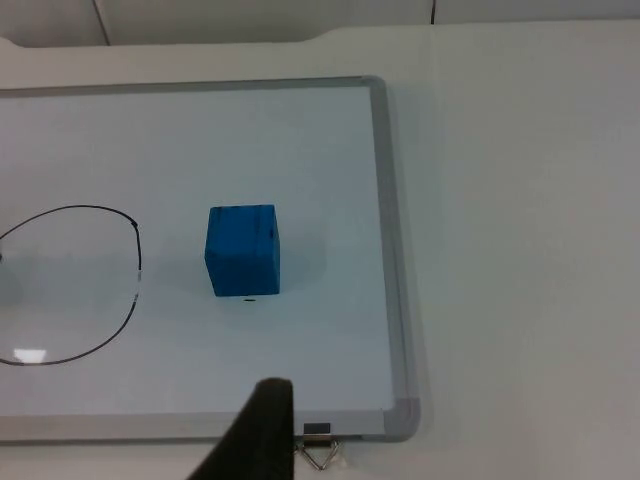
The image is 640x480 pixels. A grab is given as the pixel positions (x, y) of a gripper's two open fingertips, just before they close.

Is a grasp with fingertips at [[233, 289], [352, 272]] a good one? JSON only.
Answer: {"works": false, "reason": "finger_hits_object"}

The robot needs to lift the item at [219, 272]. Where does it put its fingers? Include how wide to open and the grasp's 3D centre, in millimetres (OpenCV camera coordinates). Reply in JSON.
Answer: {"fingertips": [[199, 257], [292, 254]], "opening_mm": 70, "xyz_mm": [-55, -1, 459]}

